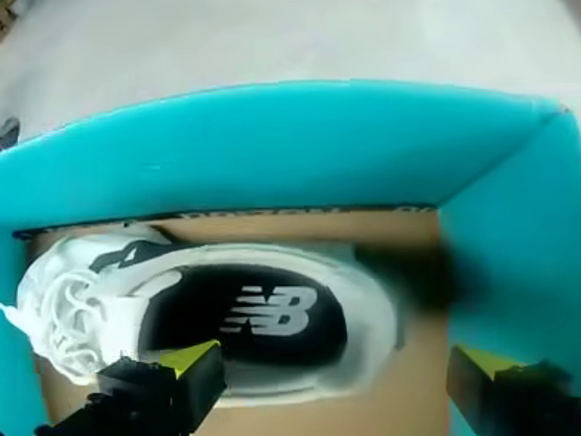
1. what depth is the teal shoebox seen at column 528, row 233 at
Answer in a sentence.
That's 11.0 cm.
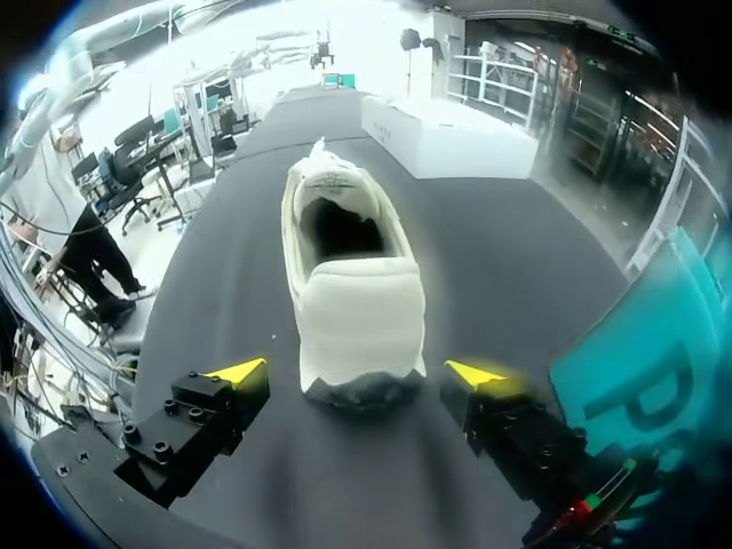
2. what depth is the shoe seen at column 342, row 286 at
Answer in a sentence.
That's 9.3 cm.
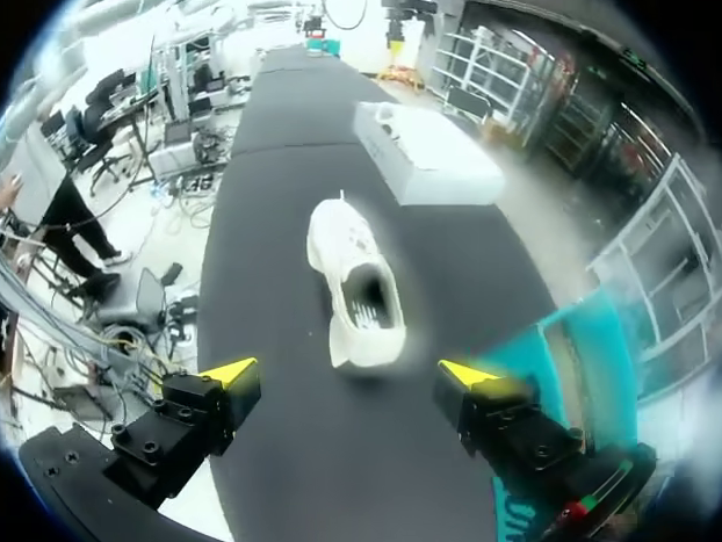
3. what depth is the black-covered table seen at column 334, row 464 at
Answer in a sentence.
That's 23.9 cm.
